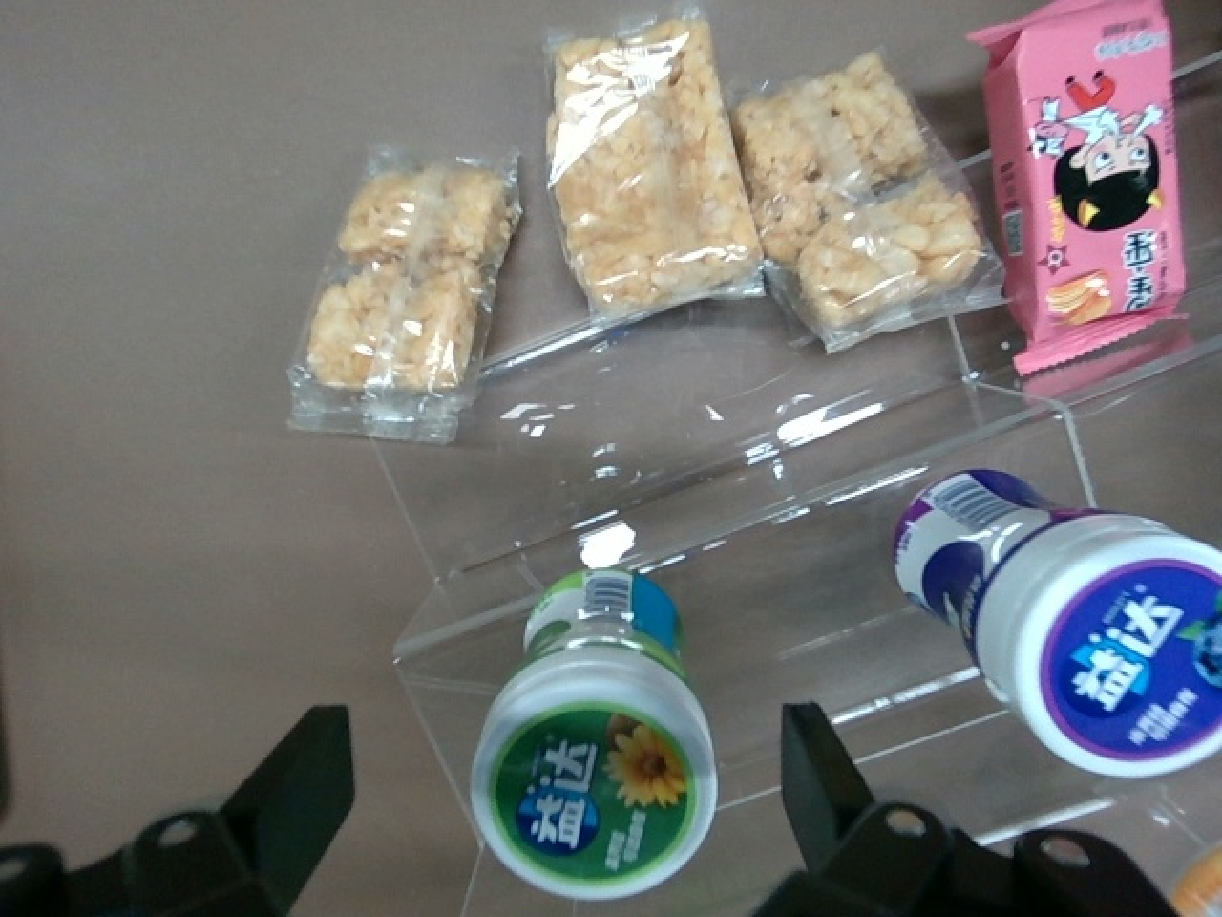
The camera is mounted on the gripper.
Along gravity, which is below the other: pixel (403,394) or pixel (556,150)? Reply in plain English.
It's pixel (556,150).
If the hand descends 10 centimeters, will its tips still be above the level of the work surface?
Yep
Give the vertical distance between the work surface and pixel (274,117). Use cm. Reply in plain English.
It's 0.0 centimeters up.
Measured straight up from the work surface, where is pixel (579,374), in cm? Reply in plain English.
It's 0.0 centimeters up.
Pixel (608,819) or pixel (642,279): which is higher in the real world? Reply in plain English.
Pixel (608,819) is higher.
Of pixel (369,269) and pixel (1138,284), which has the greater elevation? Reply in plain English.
Pixel (1138,284) is higher.
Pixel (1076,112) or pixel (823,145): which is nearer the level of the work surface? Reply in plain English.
Pixel (823,145) is lower.
